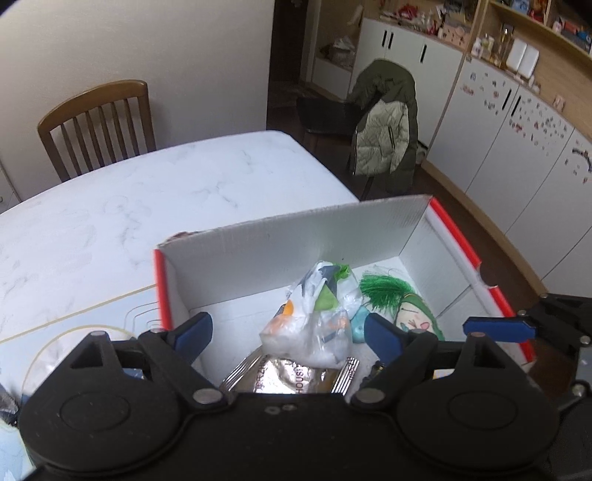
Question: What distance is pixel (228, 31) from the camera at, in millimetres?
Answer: 821 millimetres

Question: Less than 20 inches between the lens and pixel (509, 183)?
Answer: no

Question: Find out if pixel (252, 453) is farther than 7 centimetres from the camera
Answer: no

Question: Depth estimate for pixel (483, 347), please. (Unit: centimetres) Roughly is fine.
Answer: 8 centimetres

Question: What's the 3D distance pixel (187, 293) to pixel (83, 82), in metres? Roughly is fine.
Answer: 1.05 metres

